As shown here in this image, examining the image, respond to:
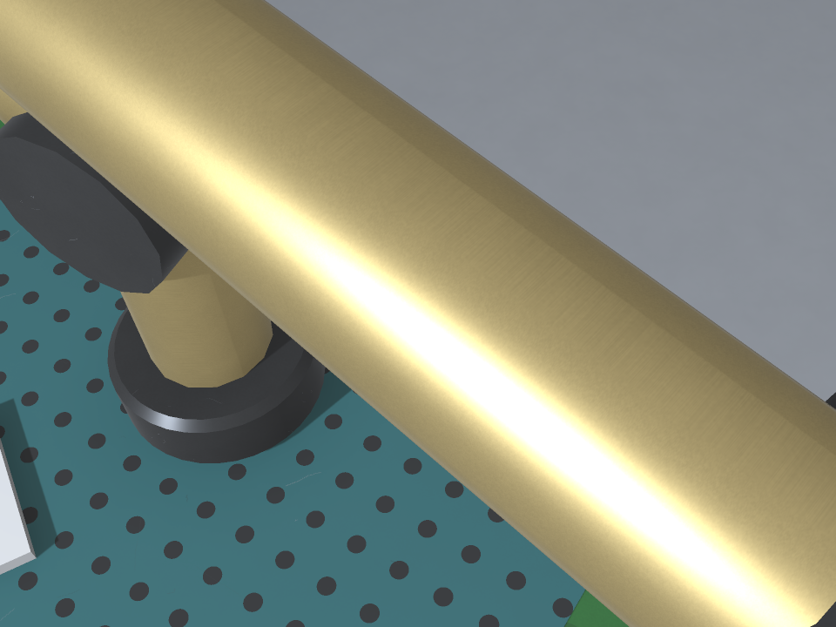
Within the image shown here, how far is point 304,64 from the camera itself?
210mm

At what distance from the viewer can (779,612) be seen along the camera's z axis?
0.163 meters

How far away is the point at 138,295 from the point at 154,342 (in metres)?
0.033

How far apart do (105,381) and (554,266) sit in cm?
35.0

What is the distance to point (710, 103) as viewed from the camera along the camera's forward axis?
1586 mm

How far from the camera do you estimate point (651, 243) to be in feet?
4.698

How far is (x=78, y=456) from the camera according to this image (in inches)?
18.42

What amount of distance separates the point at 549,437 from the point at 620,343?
0.020 m

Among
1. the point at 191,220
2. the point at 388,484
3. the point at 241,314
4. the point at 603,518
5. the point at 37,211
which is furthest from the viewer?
the point at 388,484

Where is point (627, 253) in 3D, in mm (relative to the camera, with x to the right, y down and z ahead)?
(284, -81, 1423)

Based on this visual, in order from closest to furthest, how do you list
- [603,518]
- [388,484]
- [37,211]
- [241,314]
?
[603,518], [37,211], [241,314], [388,484]

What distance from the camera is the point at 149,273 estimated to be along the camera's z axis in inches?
13.77

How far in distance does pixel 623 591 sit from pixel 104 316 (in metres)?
0.386

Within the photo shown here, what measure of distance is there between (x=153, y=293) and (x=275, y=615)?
0.453ft

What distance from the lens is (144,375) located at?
45.0cm

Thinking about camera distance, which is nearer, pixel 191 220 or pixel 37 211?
pixel 191 220

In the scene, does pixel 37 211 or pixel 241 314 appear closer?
pixel 37 211

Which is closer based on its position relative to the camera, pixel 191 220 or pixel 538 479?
pixel 538 479

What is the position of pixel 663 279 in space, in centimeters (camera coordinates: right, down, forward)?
(32.6, -4.6, 139.5)

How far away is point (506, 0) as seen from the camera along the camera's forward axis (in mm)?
1753

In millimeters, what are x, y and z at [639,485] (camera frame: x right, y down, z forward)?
(36, 28, 172)

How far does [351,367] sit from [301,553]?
0.253 metres

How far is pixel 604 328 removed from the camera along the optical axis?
0.181 m
